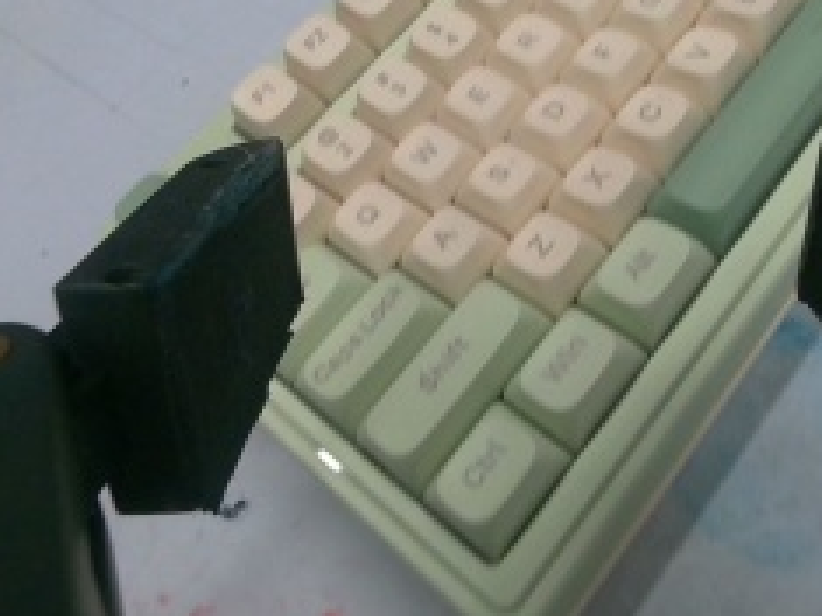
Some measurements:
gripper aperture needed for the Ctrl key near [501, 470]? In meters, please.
0.016 m

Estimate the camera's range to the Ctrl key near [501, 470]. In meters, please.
0.131 m

